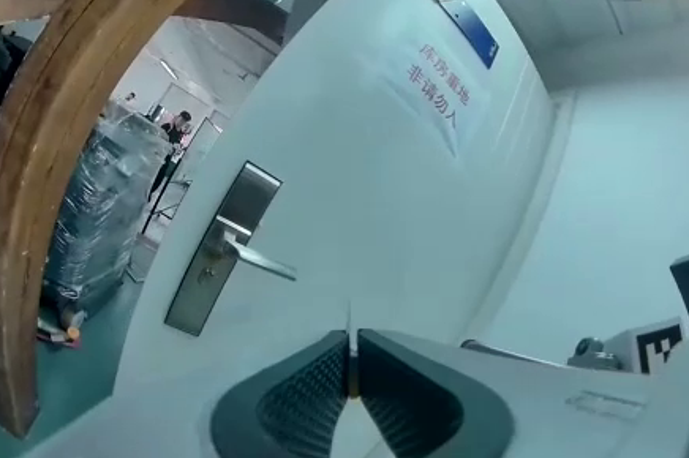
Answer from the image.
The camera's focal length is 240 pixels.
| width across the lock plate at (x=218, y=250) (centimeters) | 6.7 |
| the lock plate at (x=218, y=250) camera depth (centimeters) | 37.8 |
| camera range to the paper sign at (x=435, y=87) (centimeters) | 49.1 |
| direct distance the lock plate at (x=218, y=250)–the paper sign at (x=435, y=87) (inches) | 22.4 |
